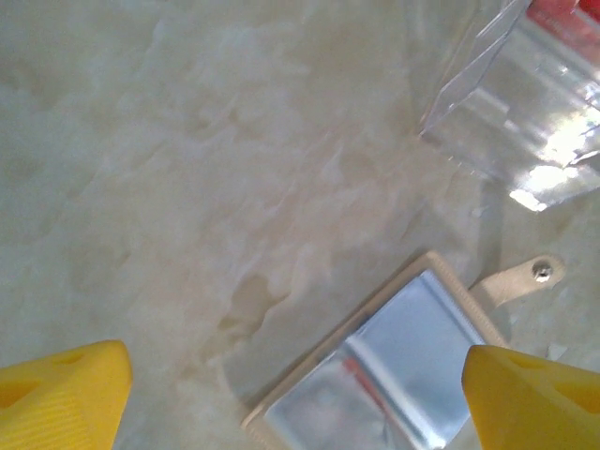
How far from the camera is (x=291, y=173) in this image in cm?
22.2

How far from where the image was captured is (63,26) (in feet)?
0.656

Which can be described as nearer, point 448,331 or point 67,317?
point 67,317

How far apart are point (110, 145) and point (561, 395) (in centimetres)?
21.9

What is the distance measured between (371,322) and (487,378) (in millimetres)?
143

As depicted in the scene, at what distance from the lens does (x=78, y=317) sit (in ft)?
0.669

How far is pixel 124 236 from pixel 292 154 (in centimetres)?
10.8

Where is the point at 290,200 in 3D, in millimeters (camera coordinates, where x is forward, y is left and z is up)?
(222, 2, 17)

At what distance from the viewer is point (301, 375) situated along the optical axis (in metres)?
0.224

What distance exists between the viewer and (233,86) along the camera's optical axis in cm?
21.6

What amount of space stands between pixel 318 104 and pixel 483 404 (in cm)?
18.3

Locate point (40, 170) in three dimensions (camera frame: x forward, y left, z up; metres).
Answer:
(0.199, 0.138, 0.032)

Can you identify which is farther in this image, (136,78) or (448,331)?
(448,331)

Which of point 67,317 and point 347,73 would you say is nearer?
point 67,317

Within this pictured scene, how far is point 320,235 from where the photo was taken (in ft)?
0.741

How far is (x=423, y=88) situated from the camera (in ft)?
0.772

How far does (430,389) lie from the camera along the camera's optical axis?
23.1 centimetres

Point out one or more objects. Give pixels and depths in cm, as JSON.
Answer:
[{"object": "pale marbled table", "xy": [187, 170], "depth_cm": 21.2}]
